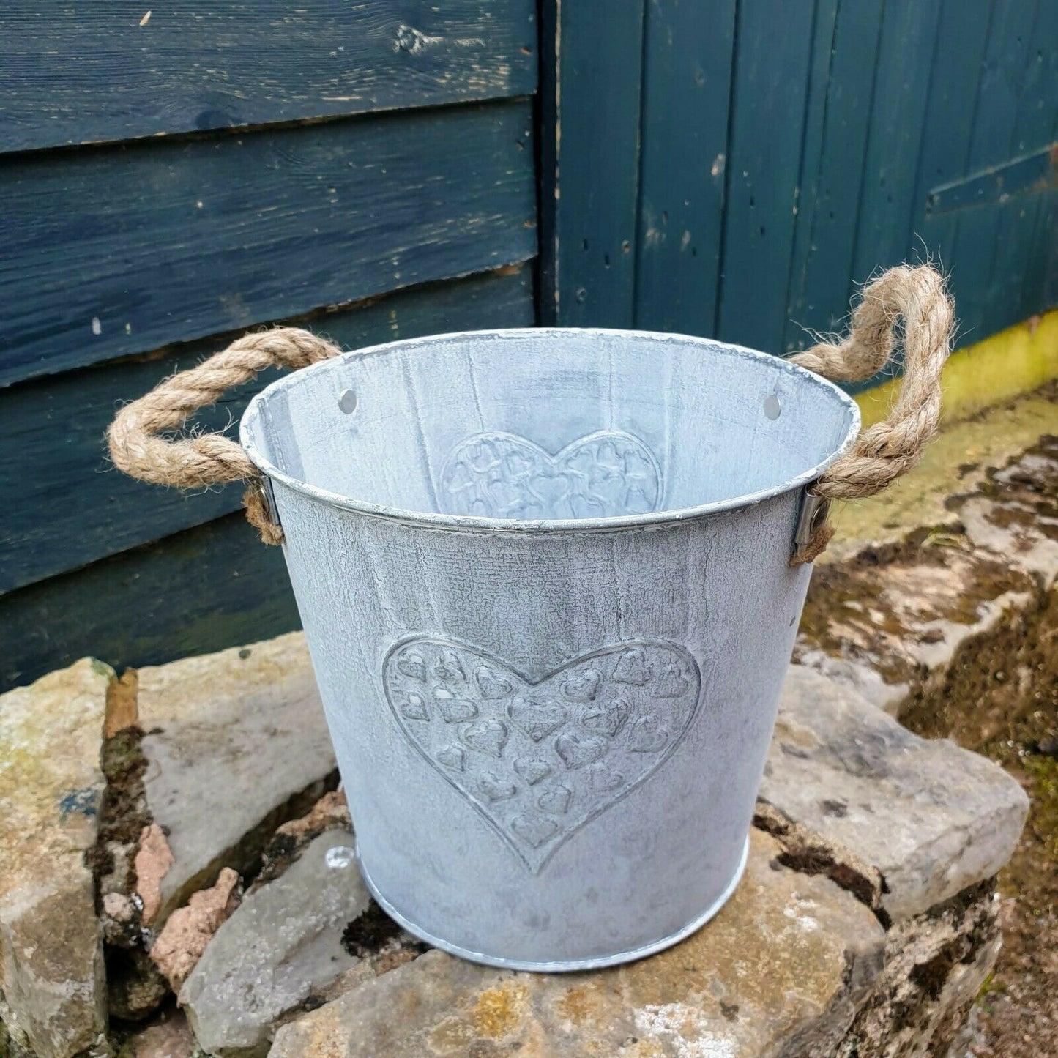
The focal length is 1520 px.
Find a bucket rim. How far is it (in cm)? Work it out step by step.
Position in the image: (544, 526)
Opposite edges: (239, 441), (857, 428)
Size in the image = √((857 − 239)² + (441 − 428)²) = 618 px
Real size ≈ 20.3 cm
Depth = focal length × real size ÷ size in the image = 1520 × 20.3 ÷ 618 = 49.9 cm
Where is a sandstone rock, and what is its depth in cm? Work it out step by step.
Position in the image: (230, 755)
Opposite edges: (158, 925), (274, 639)
Size in the image = √((274 − 158)² + (925 − 639)²) = 309 px
Real size ≈ 14.5 cm
Depth = focal length × real size ÷ size in the image = 1520 × 14.5 ÷ 309 = 71.3 cm
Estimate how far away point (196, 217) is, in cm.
75.4
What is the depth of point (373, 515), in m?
0.495
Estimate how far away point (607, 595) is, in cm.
50.2
